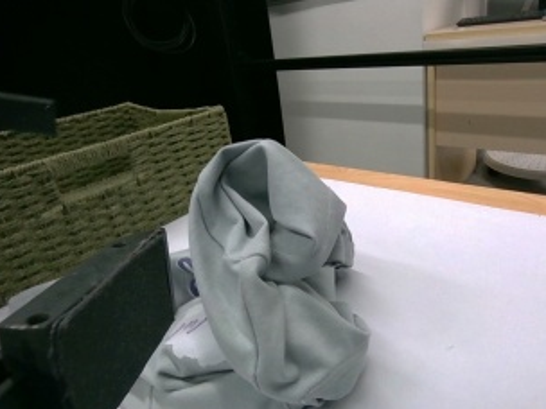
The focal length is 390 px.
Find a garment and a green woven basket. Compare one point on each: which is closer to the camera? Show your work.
Garment: pixel (259, 356), depth ≈ 18.6 cm
Green woven basket: pixel (51, 210), depth ≈ 39.0 cm
Comparison: 18.6 < 39.0
Closer: garment
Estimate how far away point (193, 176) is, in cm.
51.7
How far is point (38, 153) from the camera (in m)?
0.581
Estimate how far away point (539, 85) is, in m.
1.245
